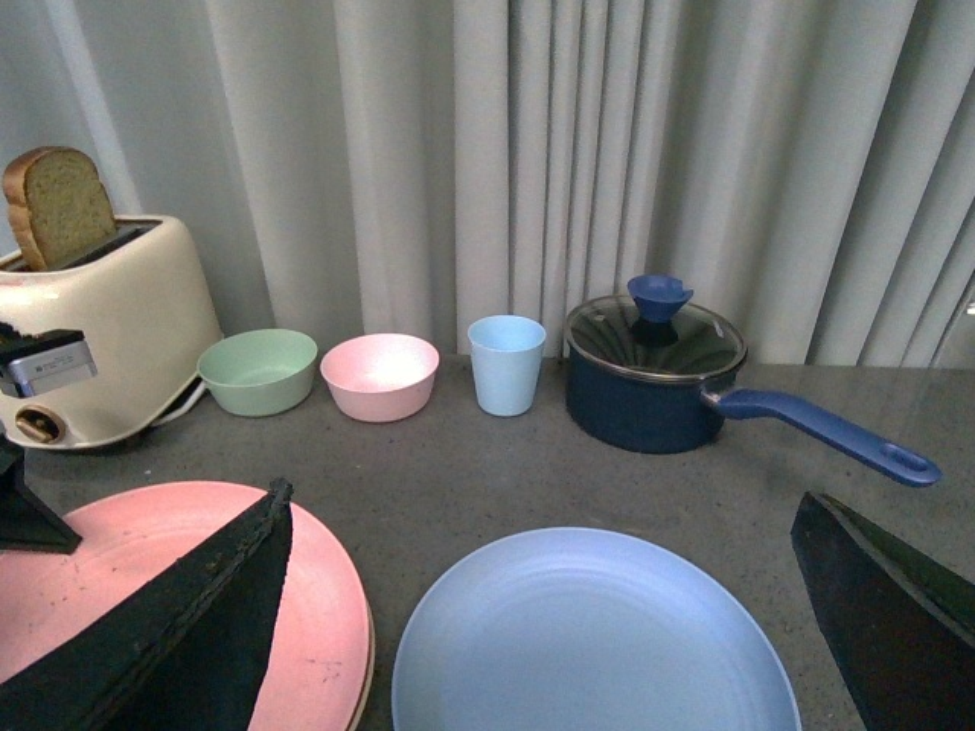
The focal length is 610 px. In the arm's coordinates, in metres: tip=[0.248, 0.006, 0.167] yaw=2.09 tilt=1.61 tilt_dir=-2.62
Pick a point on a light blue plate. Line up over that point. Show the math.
Light blue plate: at (593, 640)
Where the gripper would land: below the picture
Error right in the picture ≈ 0.051 m
Error up in the picture ≈ 0.183 m
Picture right, in the arm's axes = (cos(yaw), sin(yaw)) = (cos(2.09), sin(2.09)) = (-0.496, 0.868)
Picture up, in the arm's axes = (-sin(yaw), cos(yaw)) = (-0.868, -0.496)
Move = error right × picture right + error up × picture up = 0.051 × (-0.496, 0.868) + 0.183 × (-0.868, -0.496) = (-0.184, -0.047) m
New position = tip + move = (0.248, 0.006) + (-0.184, -0.047) = (0.064, -0.041) m
Distance to move = √((-0.184)² + (-0.047)²) = 0.190 m
Already lined up (within 0.02 m)? 0.190 ≥ 0.02, so no
